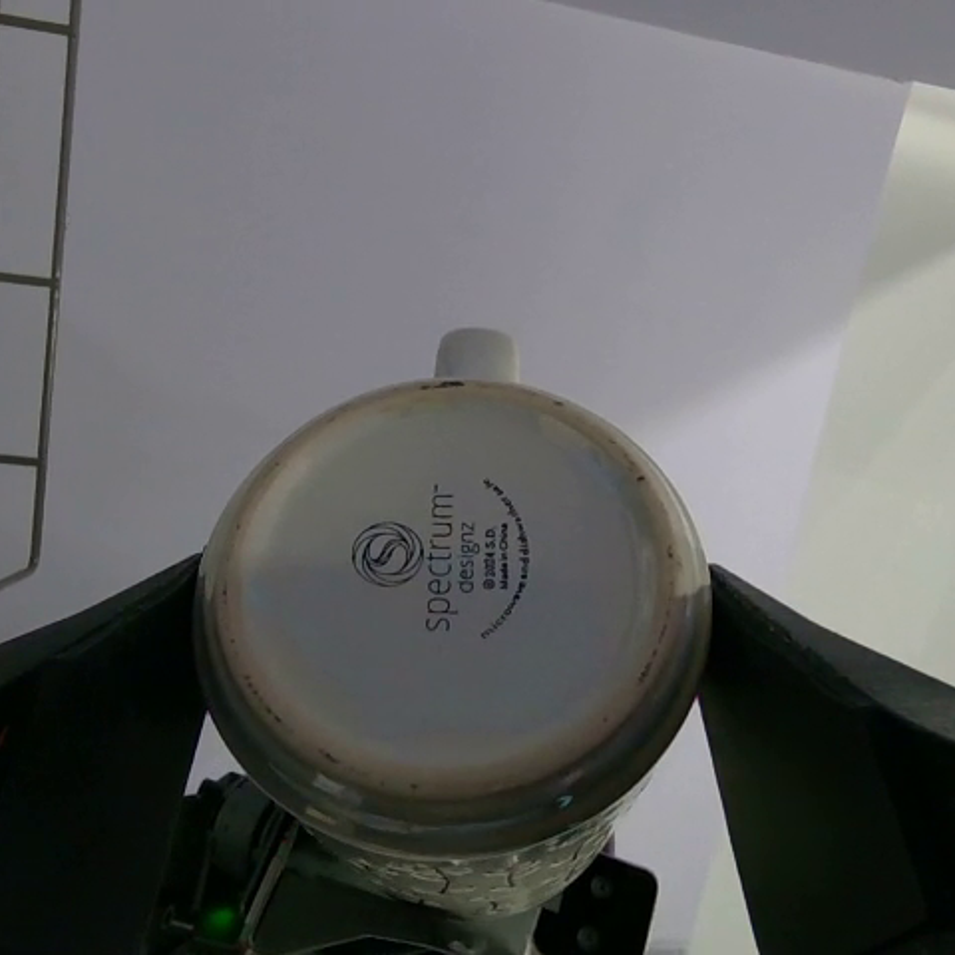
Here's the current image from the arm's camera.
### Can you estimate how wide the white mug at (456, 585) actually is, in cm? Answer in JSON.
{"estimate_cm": 7.2}

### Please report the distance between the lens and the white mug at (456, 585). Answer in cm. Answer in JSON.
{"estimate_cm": 10.8}

